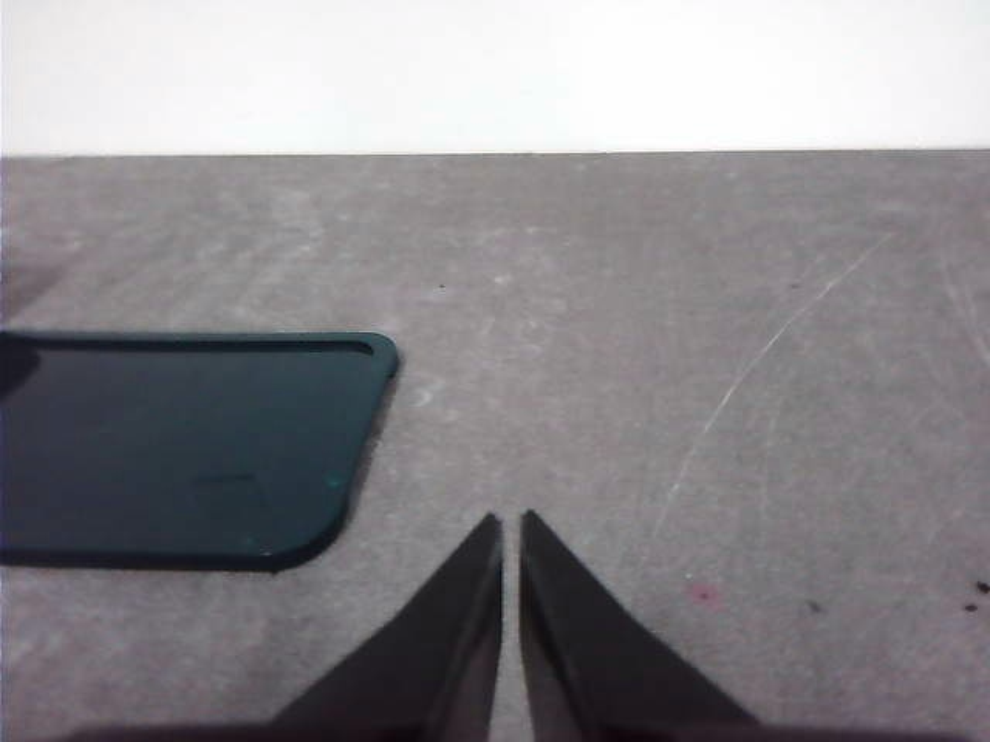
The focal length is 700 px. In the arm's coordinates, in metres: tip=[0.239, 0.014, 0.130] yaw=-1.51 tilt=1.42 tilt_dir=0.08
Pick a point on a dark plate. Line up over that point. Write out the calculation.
Dark plate: pixel (172, 441)
Spot straight below the gripper: below the picture
Error right in the picture ≈ -0.166 m
Error up in the picture ≈ 0.174 m
Picture right, in the arm's axes = (cos(yaw), sin(yaw)) = (cos(-1.51), sin(-1.51)) = (0.061, -0.998)
Picture up, in the arm's axes = (-sin(yaw), cos(yaw)) = (0.998, 0.061)
Move = error right × picture right + error up × picture up = -0.166 × (0.061, -0.998) + 0.174 × (0.998, 0.061) = (0.164, 0.176) m
Goal = tip + move = (0.239, 0.014) + (0.164, 0.176) = (0.403, 0.190) m
Distance to move = √(0.164² + 0.176²) = 0.241 m
Lined up to begin with (within 0.02 m)? 0.241 ≥ 0.02, so no
